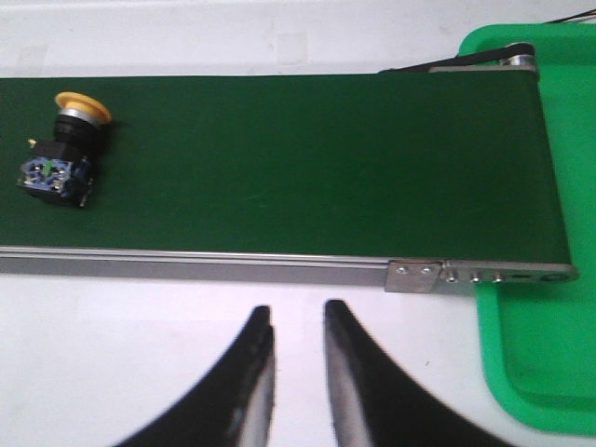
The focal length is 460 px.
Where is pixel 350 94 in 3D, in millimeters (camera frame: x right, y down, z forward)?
(43, -91, 352)

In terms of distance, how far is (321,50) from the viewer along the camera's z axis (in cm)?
46.2

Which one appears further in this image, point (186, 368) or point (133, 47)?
point (133, 47)

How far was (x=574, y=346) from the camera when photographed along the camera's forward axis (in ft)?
1.067

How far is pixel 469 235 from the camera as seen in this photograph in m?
0.297

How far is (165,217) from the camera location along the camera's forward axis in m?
0.326

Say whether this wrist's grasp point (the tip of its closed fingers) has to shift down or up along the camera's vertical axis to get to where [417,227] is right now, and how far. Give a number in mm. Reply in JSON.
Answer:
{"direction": "up", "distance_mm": 22}

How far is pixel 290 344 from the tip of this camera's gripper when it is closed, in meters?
0.244

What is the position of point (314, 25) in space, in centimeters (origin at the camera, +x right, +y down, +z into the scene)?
(2.0, -19.3, 47.7)

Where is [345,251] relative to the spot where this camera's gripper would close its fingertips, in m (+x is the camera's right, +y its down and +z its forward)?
(0.030, -0.006, 0.185)

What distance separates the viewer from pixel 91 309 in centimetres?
37.7

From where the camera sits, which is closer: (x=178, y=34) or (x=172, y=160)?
(x=172, y=160)

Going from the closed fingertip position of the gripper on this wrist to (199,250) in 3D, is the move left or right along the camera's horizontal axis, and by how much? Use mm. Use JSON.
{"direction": "left", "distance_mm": 68}

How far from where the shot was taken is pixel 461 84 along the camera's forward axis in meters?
0.345

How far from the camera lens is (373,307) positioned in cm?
35.5

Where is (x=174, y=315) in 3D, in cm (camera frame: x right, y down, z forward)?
(-9.7, 8.2, 36.9)

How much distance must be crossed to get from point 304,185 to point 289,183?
0.036 ft

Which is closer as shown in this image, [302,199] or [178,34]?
[302,199]

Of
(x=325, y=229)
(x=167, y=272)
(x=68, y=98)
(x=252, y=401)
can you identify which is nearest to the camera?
(x=252, y=401)

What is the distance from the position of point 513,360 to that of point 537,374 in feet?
0.056

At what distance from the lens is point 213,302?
0.371 m

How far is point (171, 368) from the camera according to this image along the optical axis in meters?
0.352

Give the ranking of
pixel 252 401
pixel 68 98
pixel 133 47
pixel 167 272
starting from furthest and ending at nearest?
pixel 133 47 → pixel 167 272 → pixel 68 98 → pixel 252 401

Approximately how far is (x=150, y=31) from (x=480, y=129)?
1.175 ft

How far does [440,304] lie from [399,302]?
3.0 cm

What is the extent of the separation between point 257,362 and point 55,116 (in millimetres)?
360

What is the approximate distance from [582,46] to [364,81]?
8.22 inches
